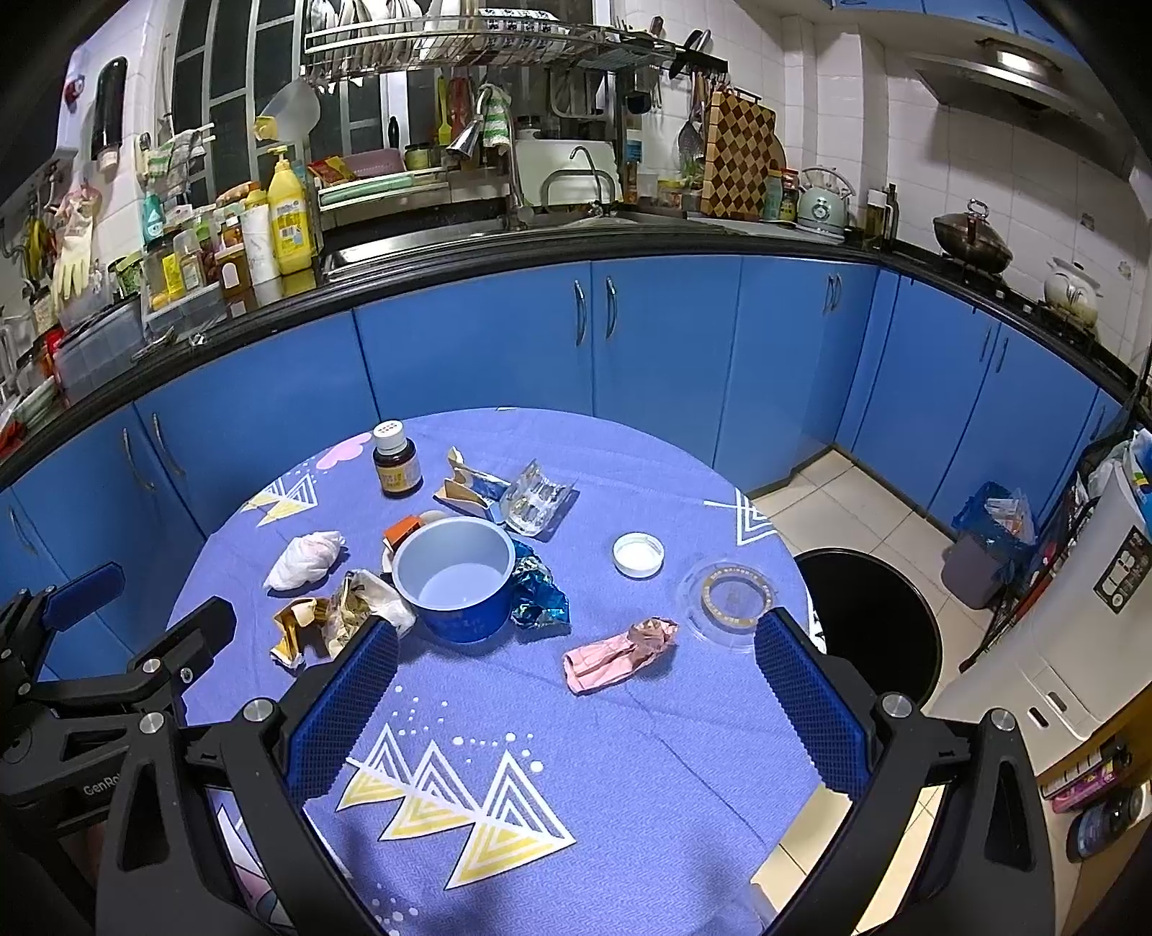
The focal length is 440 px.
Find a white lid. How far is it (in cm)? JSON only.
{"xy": [637, 554], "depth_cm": 35.4}
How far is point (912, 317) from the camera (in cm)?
99.8
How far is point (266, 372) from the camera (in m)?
0.482
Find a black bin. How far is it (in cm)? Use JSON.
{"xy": [872, 633], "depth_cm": 44.2}
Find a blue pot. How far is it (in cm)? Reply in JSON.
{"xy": [458, 575], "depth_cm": 33.0}
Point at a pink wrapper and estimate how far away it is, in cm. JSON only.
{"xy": [618, 651], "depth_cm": 28.1}
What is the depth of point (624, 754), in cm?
23.0
